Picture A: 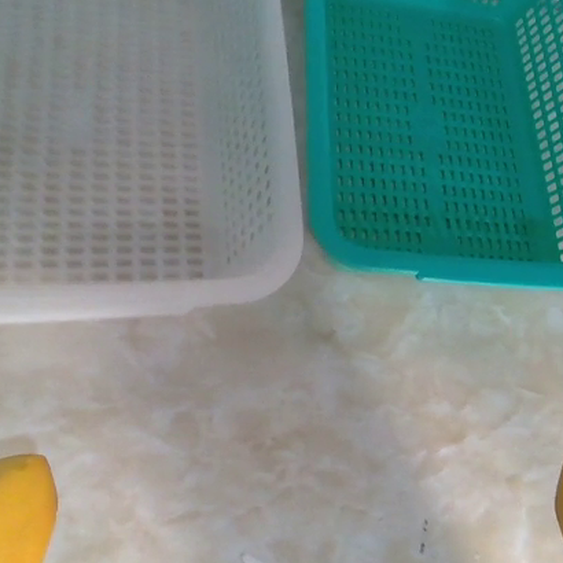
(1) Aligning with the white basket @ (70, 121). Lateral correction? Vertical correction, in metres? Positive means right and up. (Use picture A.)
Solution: [-0.170, 0.004]
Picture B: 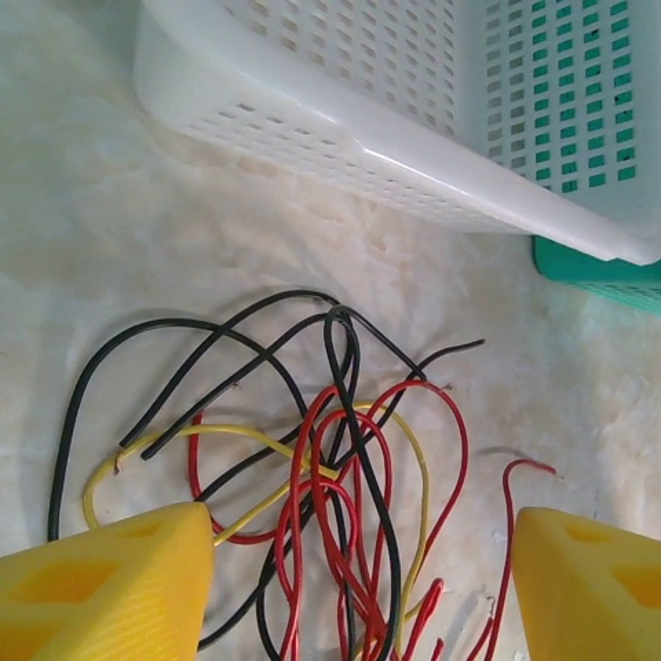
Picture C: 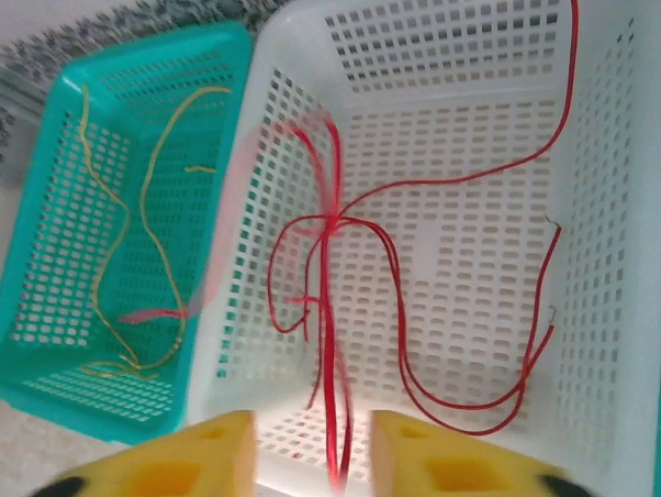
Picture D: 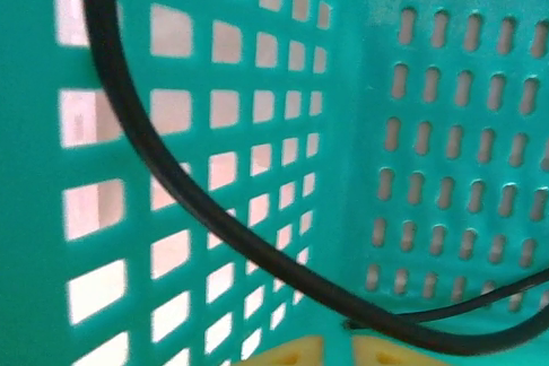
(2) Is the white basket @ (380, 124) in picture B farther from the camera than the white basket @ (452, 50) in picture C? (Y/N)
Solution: N
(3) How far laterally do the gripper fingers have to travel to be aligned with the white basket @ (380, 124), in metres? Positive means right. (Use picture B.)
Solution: 0.004
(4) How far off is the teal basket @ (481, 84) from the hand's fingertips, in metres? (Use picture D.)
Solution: 0.102
